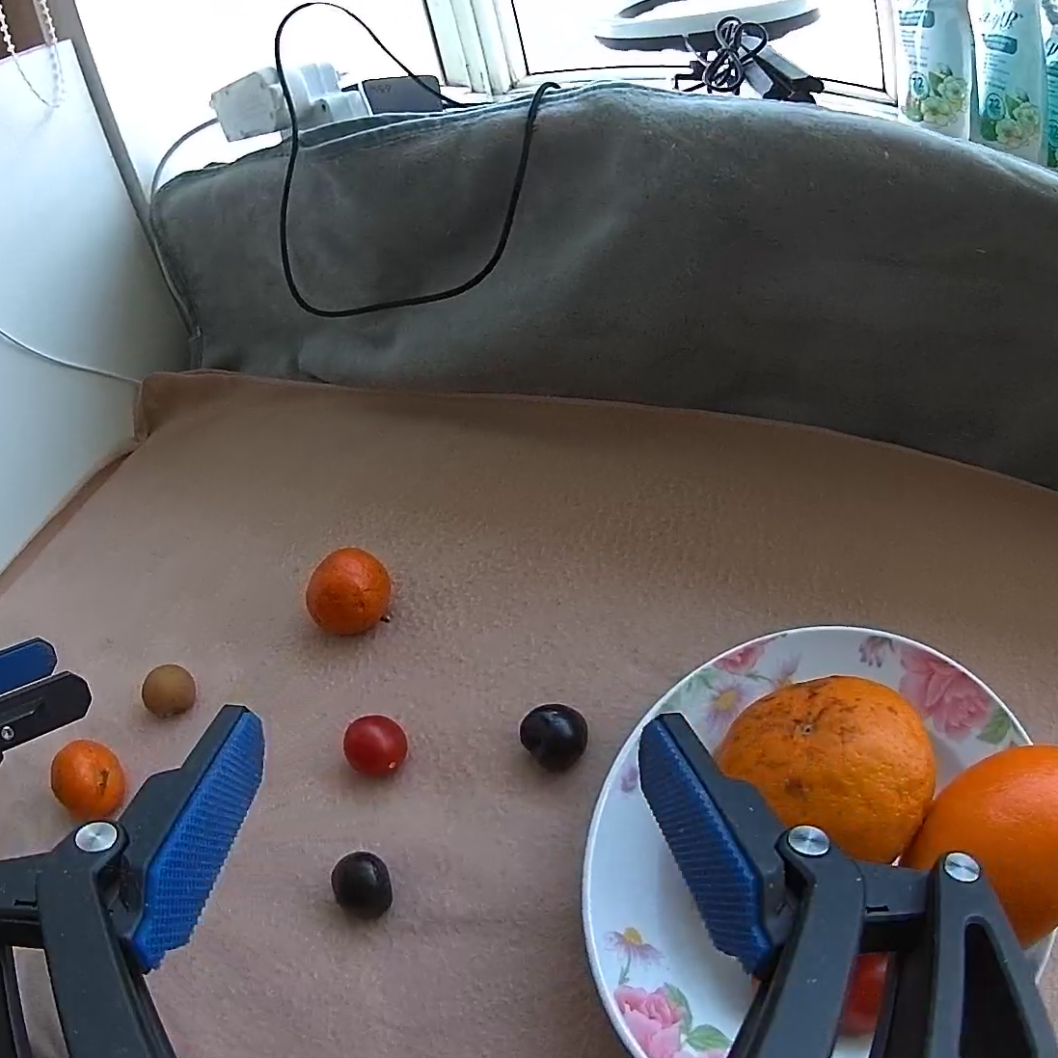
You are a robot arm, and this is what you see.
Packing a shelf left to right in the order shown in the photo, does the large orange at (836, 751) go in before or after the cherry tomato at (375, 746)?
After
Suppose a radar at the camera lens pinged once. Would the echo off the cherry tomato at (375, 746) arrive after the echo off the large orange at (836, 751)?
Yes
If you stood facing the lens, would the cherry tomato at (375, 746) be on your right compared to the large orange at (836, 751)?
Yes
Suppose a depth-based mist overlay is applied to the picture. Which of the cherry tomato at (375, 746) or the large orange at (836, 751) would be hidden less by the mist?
The large orange
